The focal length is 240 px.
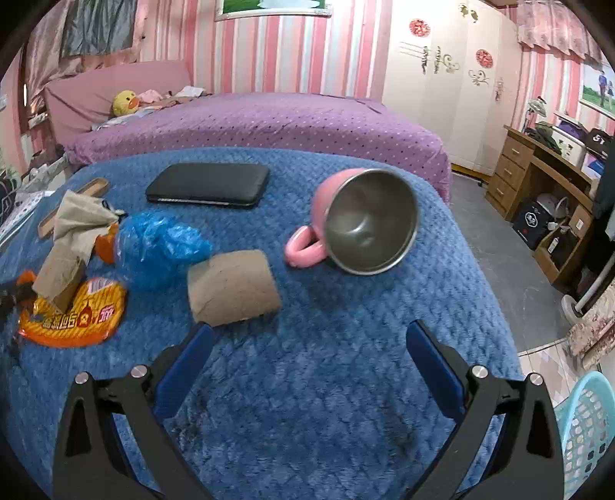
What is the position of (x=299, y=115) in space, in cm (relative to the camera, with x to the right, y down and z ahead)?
(-3.3, -53.2, 81.5)

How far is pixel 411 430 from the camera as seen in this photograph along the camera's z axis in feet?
0.304

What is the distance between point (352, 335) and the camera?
140mm

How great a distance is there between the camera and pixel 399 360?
0.127 meters

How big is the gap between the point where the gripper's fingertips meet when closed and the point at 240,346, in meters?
0.046

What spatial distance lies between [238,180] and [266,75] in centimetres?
270.5

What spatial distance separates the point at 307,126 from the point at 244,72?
7.232ft

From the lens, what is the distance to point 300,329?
14.2cm

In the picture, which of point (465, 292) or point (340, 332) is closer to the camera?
point (340, 332)

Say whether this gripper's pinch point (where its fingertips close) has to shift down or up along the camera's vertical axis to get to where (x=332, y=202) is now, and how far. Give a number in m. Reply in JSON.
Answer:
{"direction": "up", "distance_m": 0.068}

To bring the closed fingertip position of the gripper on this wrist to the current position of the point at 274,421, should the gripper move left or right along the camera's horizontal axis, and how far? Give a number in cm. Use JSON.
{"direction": "left", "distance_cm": 1.8}

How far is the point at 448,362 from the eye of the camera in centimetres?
7.0

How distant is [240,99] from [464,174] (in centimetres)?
229.6

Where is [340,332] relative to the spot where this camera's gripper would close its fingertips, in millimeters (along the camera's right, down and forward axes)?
(19, 13, 12)

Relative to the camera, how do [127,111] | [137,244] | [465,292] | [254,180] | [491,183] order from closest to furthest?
[137,244]
[465,292]
[254,180]
[127,111]
[491,183]

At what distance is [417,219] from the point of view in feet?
0.550

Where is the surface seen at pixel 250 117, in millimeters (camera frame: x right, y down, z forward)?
(-227, -532, 804)

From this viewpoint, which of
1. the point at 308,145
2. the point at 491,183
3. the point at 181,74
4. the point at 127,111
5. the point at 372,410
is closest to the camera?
the point at 372,410

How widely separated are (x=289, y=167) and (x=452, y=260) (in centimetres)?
22.8

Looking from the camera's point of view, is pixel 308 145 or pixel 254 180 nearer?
pixel 254 180

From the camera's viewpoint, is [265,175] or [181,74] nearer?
[265,175]

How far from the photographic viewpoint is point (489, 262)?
1.005 m

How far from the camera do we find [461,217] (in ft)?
4.376

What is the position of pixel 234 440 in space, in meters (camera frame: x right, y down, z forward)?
(-0.037, 0.095, 0.087)

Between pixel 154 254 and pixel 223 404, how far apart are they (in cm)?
10.2

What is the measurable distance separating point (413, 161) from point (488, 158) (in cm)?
203.4

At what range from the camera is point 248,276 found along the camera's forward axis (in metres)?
0.139
